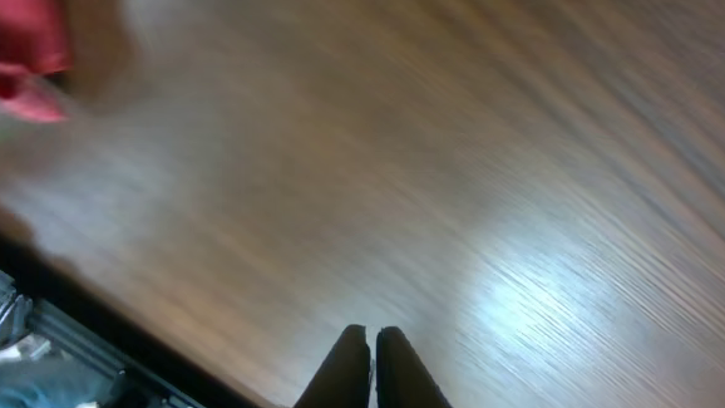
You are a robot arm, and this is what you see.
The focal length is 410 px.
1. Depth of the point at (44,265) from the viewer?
324 mm
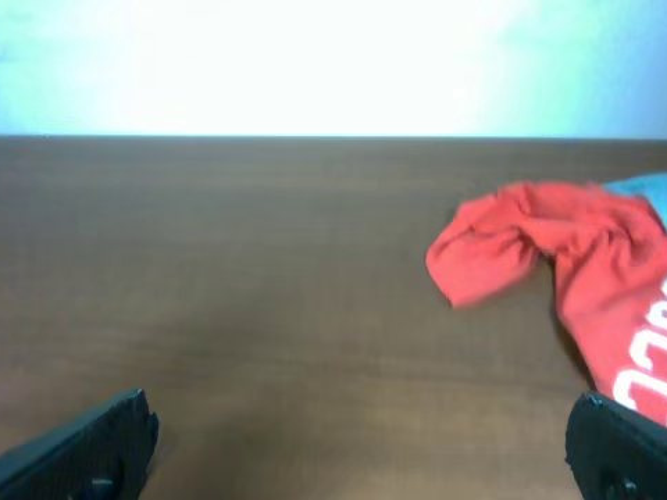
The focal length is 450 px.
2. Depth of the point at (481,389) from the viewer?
327 mm
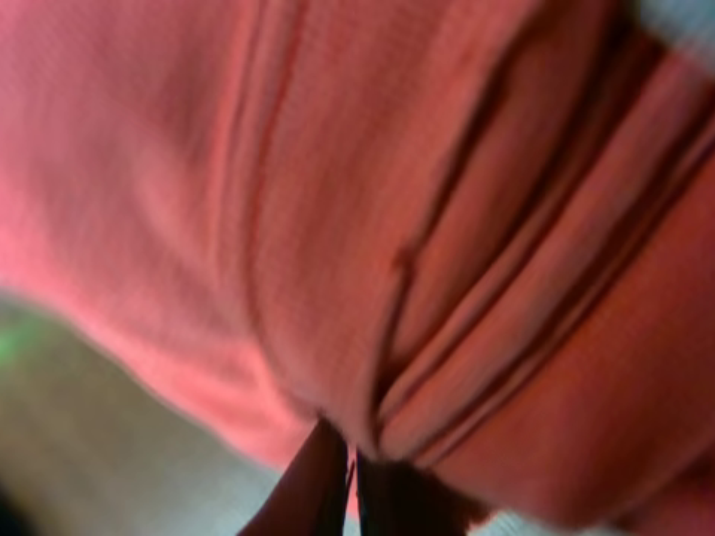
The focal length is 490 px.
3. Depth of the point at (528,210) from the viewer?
73 mm
